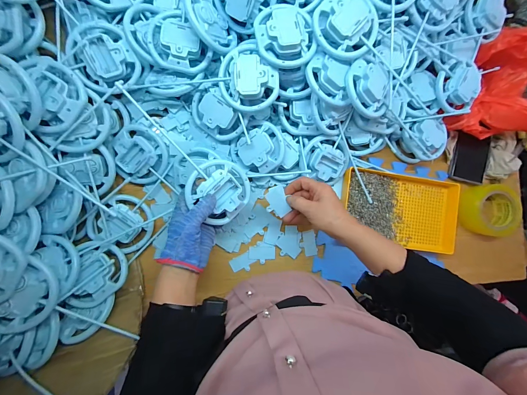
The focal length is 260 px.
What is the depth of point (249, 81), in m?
0.407
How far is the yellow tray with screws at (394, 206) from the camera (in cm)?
53.7
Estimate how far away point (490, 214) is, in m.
0.540
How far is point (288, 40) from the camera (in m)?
0.391
